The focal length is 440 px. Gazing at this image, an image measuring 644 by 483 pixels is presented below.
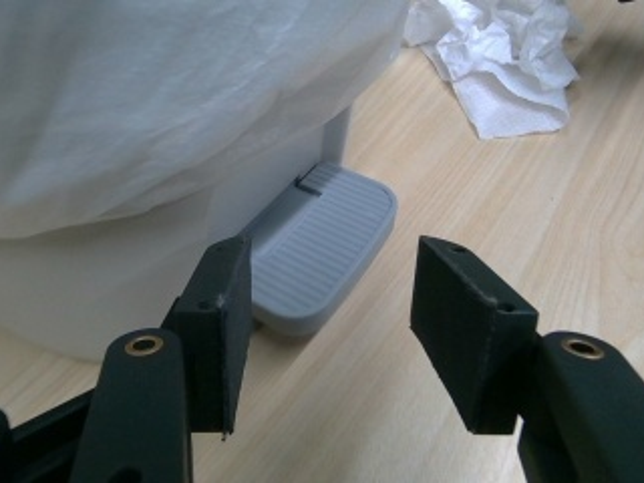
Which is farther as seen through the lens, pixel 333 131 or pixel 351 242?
pixel 333 131

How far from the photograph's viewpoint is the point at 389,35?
0.366 ft

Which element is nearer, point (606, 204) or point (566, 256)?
point (566, 256)

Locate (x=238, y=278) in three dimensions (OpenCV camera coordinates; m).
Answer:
(-0.016, 0.007, 0.084)

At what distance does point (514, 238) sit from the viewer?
0.194m

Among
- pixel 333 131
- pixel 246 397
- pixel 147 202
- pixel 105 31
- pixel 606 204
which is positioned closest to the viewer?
pixel 105 31

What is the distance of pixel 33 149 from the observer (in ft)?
0.214

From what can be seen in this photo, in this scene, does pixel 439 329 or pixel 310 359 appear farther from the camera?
pixel 310 359

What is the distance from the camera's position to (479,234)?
194 millimetres

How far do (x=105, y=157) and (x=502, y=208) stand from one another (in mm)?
179

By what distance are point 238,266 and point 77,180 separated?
32mm

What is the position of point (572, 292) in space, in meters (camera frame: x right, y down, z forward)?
(0.098, 0.020, 0.176)

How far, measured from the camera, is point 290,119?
0.329 feet

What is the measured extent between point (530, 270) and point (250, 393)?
0.121m

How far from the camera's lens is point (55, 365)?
14.5 centimetres

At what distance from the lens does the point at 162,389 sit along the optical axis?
56 millimetres

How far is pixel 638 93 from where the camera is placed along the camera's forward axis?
27.3cm

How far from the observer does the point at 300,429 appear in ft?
0.450

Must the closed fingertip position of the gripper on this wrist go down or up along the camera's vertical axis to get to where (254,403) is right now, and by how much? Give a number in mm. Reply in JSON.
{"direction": "down", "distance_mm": 45}

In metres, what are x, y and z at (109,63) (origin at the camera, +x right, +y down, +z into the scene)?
(-0.032, -0.027, 0.064)

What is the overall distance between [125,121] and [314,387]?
0.107 metres

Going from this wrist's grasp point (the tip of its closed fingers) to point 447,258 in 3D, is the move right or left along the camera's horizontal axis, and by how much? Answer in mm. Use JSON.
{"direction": "right", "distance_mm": 22}

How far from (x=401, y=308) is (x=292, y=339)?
0.141 feet

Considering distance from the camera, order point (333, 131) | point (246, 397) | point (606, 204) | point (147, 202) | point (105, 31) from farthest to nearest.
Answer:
point (606, 204)
point (333, 131)
point (246, 397)
point (147, 202)
point (105, 31)

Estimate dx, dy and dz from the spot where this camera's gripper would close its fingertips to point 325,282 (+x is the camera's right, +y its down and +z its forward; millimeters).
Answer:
(-2, 5, 24)

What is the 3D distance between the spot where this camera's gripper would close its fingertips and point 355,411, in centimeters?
5.5
